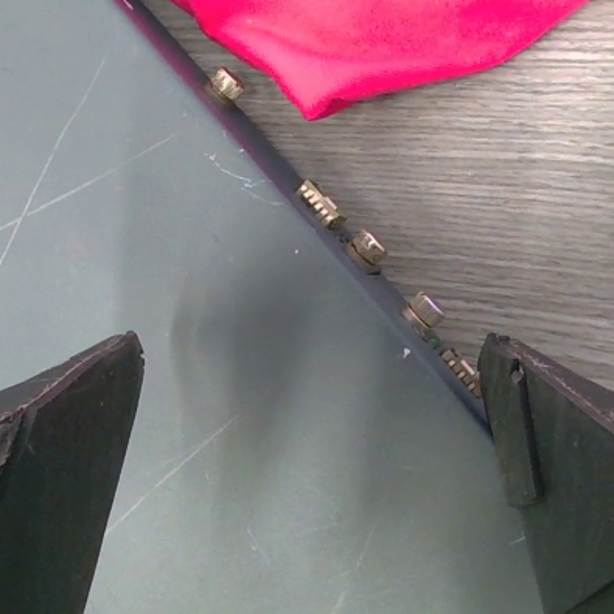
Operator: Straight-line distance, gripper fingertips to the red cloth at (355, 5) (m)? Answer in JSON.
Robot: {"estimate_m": 0.102}
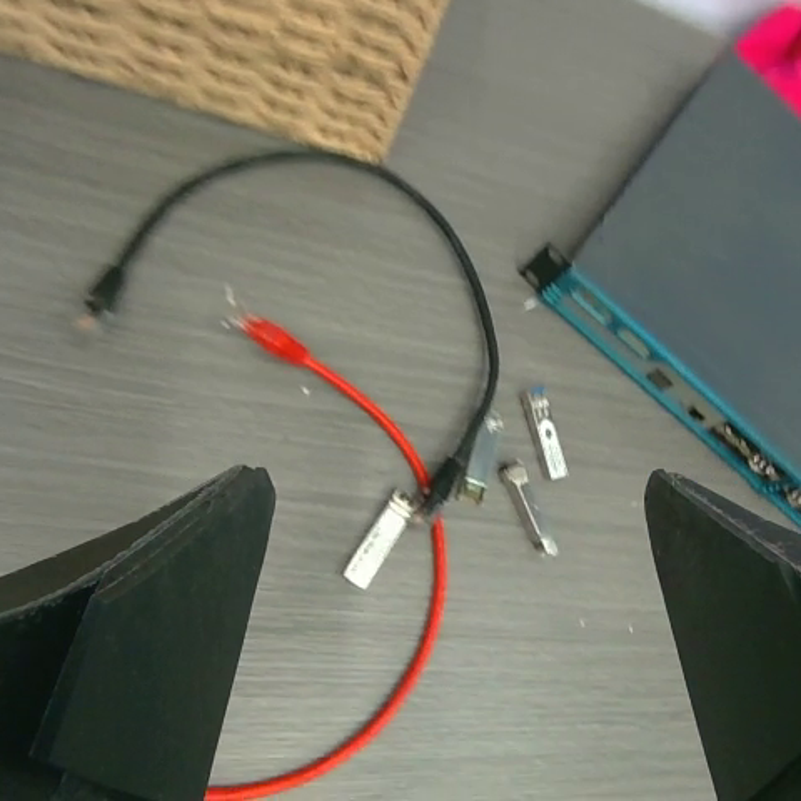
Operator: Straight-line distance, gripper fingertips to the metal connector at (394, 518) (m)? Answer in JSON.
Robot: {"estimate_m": 0.207}
